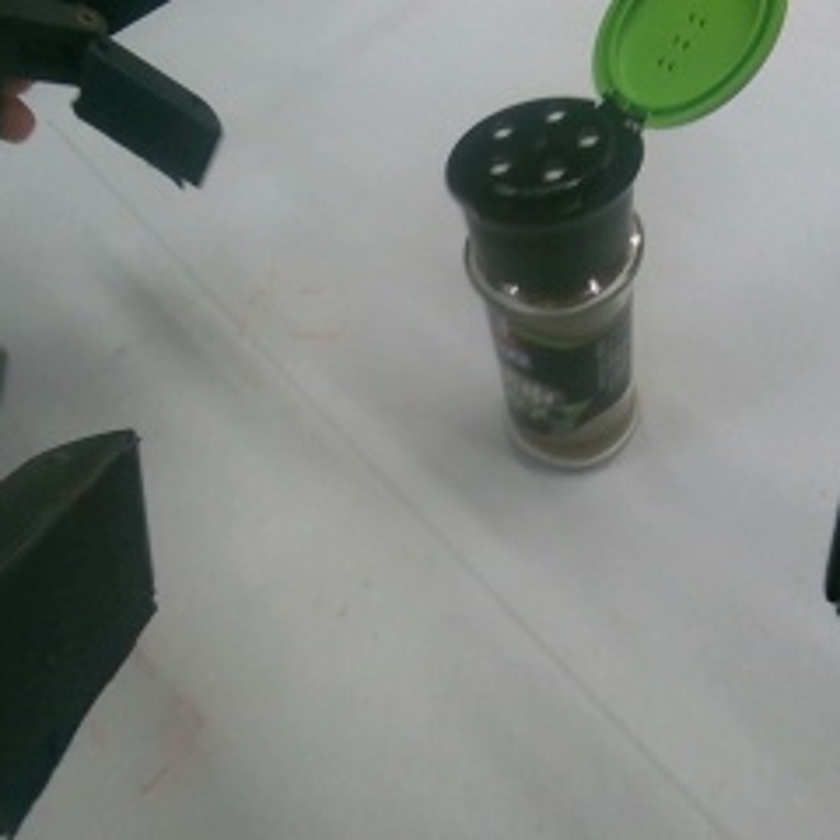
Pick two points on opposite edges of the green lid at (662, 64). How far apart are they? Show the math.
Physical size ~ 3.5 cm
Edge pixels: (593, 64), (761, 64)
Size in pixels = 761 - 593 = 168 px
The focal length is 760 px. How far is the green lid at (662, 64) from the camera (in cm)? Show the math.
Distance = focal length * physical size / size in pixels = 760 * 3.5 / 168 = 15.8 cm
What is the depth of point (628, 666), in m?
0.199
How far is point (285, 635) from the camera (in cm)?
22.5
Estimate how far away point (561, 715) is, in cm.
19.7
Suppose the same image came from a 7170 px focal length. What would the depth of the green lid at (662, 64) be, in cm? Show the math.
Distance = focal length * physical size / size in pixels = 7170 * 3.5 / 168 = 149.4 cm
